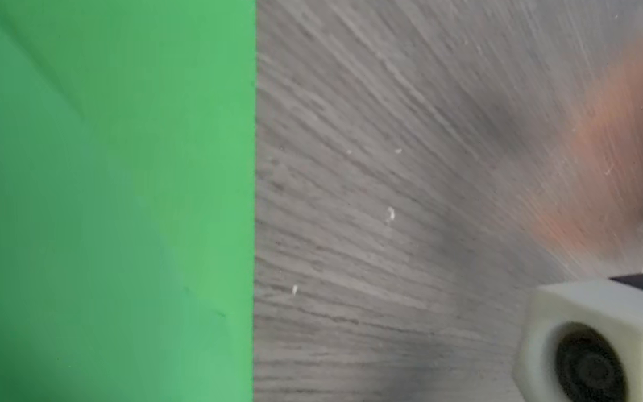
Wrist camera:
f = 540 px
> How far off is point [250, 250] from whoever took this picture? Reply in plain English.
It's about 9.8 cm away.
> I'd like to know the distance between point [119, 143] and point [250, 250]. Reply in plain English.
Around 3.6 cm, point to point.
> Tell me how far it is between point [464, 36] and point [578, 97]. Reply in plain English.
It's about 13.6 cm.
> What is the distance between the camera and point [565, 329]? Reply in plain English.
13.6 cm or so.
> Work out how far point [119, 143] is from the camera's viewpoint. Reply in plain English.
Close to 6.9 cm.
> Kindly provide the distance between point [565, 329] and point [248, 254]. Reply in plain English.
About 7.9 cm apart.
> Is the gap between the camera and point [248, 254] smaller than 4.4 cm? (Y/N)
N
> Next: point [578, 97] or point [464, 36], which is closer to the camera? Reply in plain English.
It's point [464, 36].
